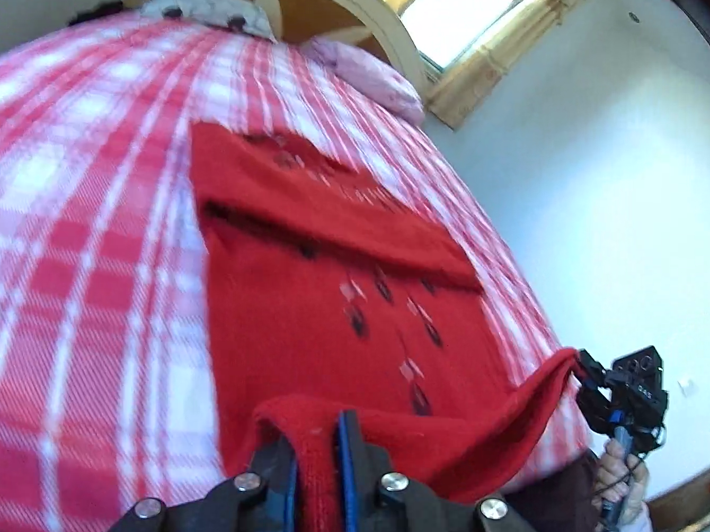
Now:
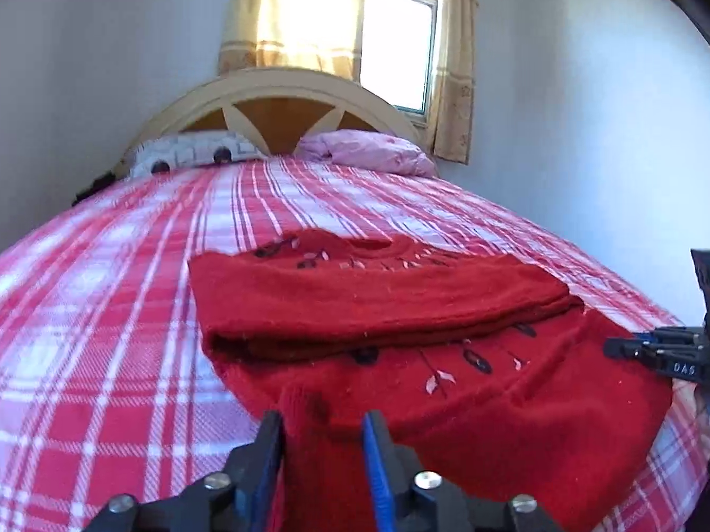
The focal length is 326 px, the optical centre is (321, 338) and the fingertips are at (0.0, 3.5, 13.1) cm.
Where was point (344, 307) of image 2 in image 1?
[306, 212]
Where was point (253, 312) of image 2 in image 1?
[238, 190]
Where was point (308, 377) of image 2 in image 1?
[265, 251]
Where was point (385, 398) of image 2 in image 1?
[315, 289]
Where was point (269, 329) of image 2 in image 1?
[253, 209]
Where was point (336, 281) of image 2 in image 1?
[304, 188]
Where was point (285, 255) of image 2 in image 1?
[268, 148]
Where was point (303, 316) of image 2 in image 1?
[276, 208]
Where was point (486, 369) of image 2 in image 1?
[389, 299]
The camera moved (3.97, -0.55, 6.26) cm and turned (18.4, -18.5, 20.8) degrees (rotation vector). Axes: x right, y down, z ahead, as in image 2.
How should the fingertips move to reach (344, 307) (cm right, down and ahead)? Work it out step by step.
In image 1: (306, 212)
Lens distortion: too large to triangulate
Estimated depth: about 23.9 cm
Right of the camera = (x - centre x) * depth / focal length = (344 - 321) * 23.9 / 326 = 1.7 cm
Down from the camera = (y - centre y) * depth / focal length = (307 - 338) * 23.9 / 326 = -2.3 cm
From the fingertips = (right, down, depth) - fingertips = (1.7, -2.3, 23.9) - (0.0, 3.5, 13.1) = (1.7, -5.8, 10.8) cm
Between the fingers? no
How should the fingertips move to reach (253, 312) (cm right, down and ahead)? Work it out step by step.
In image 1: (238, 190)
Lens distortion: too large to triangulate
Estimated depth: about 21.0 cm
Right of the camera = (x - centre x) * depth / focal length = (253 - 321) * 21.0 / 326 = -4.4 cm
Down from the camera = (y - centre y) * depth / focal length = (312 - 338) * 21.0 / 326 = -1.7 cm
From the fingertips = (right, down, depth) - fingertips = (-4.4, -1.7, 21.0) - (0.0, 3.5, 13.1) = (-4.4, -5.2, 7.9) cm
Between the fingers? no
